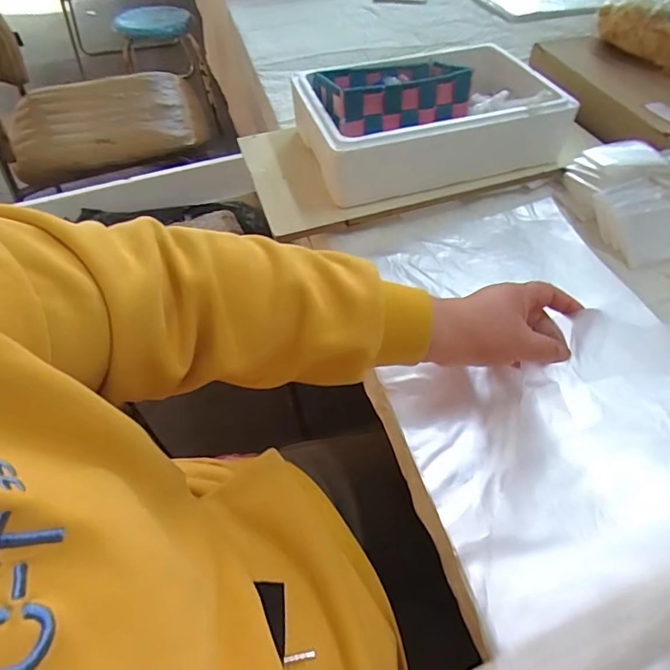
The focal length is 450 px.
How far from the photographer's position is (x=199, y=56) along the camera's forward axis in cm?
142.0

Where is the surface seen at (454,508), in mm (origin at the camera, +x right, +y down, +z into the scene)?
(95, 135, 363)

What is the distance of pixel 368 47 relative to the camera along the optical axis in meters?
0.841

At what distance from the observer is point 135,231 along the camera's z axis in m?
0.302

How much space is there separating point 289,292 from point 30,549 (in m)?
0.193

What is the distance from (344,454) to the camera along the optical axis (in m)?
0.507

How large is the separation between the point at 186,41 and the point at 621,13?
1622 millimetres

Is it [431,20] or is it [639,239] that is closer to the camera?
[639,239]

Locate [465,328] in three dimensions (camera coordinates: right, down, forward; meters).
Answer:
(0.106, -0.006, 0.360)

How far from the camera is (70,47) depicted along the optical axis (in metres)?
2.003

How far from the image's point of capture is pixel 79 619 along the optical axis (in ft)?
0.599

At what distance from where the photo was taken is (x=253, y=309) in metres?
0.316

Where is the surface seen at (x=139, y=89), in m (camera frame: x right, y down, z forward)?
(-0.495, -0.627, 1.132)

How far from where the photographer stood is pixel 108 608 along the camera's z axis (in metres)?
0.190

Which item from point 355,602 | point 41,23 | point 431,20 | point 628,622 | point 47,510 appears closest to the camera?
point 47,510

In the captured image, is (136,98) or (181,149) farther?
(136,98)

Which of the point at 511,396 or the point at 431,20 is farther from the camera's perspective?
the point at 431,20

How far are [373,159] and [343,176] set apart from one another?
55mm

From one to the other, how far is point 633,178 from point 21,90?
4.370 feet

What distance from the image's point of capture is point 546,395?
35.5 cm

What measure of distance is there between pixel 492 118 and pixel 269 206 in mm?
291

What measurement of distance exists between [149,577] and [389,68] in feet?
2.040

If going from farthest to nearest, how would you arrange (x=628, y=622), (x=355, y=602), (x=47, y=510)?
1. (x=355, y=602)
2. (x=628, y=622)
3. (x=47, y=510)
